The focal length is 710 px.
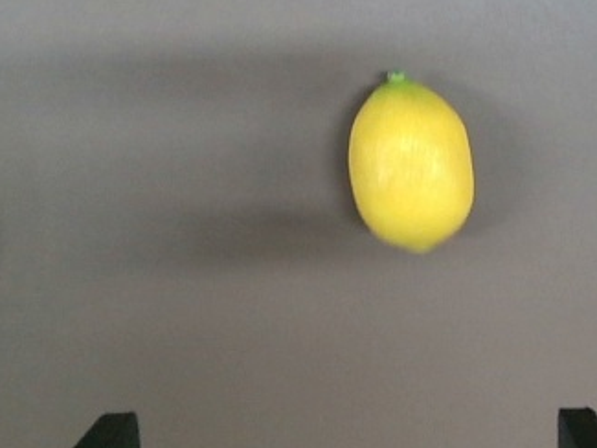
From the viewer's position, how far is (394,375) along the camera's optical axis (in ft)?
1.46

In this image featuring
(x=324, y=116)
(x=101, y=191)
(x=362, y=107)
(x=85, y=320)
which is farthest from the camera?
(x=85, y=320)

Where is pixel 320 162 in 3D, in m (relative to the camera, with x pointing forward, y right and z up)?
(0.408, 0.013, 0.035)

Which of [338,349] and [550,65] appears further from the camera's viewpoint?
[338,349]

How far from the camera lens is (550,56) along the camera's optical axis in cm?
36.7

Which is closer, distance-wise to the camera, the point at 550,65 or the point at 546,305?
the point at 550,65

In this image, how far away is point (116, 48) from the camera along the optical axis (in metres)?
0.40

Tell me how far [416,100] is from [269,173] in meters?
0.10

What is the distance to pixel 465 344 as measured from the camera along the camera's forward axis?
43.0 cm

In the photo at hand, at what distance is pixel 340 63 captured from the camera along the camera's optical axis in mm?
387

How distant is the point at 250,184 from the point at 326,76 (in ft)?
0.25

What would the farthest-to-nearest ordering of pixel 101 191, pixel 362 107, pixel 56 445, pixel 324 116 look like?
pixel 56 445
pixel 101 191
pixel 324 116
pixel 362 107

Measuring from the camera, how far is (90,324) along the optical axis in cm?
46.4

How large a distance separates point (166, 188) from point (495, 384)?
231 mm

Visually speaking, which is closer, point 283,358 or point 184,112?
point 184,112

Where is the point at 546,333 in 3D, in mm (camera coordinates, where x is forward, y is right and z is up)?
(419, 149, -66)

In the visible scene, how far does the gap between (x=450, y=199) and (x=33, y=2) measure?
0.25 meters

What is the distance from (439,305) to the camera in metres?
0.42

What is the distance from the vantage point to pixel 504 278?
16.26 inches

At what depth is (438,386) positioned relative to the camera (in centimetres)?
44.2

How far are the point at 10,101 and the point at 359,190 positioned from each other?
0.21m

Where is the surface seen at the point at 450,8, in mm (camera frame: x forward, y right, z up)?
(367, 81, 116)

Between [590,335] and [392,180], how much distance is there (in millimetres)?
170
